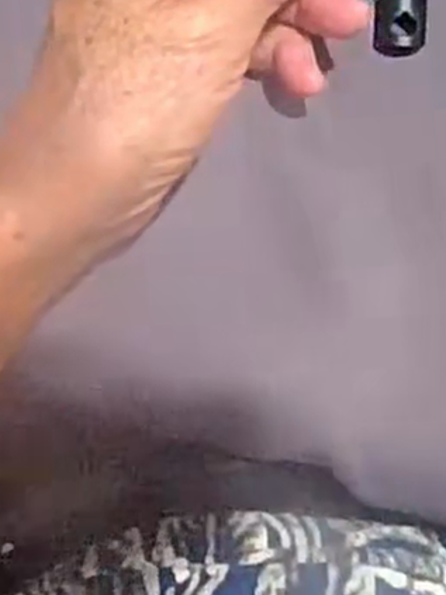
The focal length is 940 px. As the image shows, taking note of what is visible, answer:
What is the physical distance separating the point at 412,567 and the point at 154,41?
0.192 m

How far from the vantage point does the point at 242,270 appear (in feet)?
0.990

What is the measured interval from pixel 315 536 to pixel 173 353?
3.11 inches

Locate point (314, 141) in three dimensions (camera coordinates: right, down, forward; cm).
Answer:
(3.0, -5.1, 30.5)

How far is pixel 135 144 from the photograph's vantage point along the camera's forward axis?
228 millimetres

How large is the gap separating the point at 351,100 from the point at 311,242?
0.159 feet

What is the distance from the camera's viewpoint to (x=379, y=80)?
30.7 cm

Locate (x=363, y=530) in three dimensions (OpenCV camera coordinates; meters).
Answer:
(0.046, 0.076, 0.326)

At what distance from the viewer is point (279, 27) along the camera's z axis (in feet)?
0.937

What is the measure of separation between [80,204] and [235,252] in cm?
7.9

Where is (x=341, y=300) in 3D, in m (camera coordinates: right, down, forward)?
(0.038, 0.000, 0.308)

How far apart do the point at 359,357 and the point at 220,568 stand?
0.085 meters

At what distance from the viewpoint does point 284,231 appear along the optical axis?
303 mm

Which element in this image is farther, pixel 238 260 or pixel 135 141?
pixel 238 260

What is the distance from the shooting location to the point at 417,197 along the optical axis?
0.314 metres

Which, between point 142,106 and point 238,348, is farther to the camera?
point 238,348

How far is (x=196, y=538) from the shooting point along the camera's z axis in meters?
0.327

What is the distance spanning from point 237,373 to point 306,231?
50 mm

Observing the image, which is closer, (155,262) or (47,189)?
(47,189)

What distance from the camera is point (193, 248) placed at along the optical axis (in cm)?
30.0

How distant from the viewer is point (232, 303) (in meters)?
0.302
